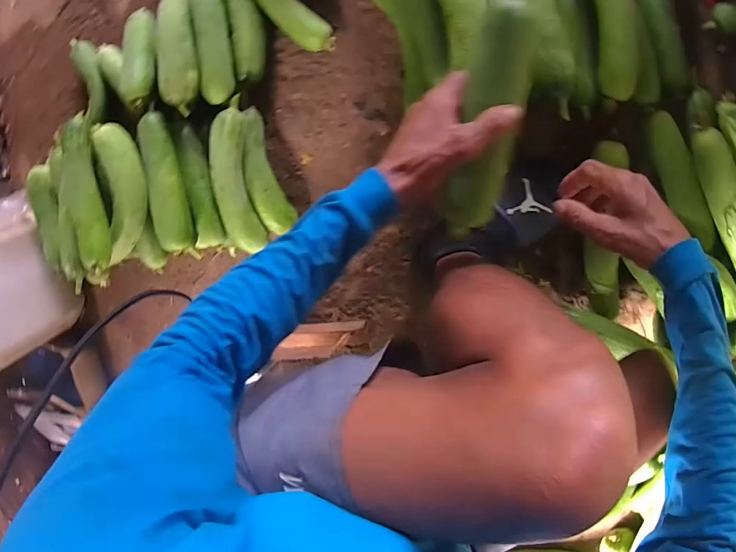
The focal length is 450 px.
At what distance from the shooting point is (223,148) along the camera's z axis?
0.596 meters

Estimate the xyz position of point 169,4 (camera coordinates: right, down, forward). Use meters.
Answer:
(-0.283, -0.399, 0.521)

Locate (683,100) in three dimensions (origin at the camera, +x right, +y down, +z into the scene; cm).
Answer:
(45.8, -24.4, 48.6)

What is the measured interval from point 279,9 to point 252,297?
47.3cm

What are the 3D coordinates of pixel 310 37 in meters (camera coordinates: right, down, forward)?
(-0.076, -0.342, 0.574)

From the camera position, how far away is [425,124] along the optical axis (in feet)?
1.214

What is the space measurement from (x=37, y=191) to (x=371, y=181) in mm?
679

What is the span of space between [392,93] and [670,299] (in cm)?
47.0

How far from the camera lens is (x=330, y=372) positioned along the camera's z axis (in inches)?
15.43

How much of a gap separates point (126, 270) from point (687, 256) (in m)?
0.927

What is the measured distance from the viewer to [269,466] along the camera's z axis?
0.335m

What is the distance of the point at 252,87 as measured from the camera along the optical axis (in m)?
0.624

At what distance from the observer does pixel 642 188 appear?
12.78 inches

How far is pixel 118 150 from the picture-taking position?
552mm

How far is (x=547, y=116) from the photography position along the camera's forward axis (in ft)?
1.850

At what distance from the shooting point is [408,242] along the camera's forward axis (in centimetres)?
68.8
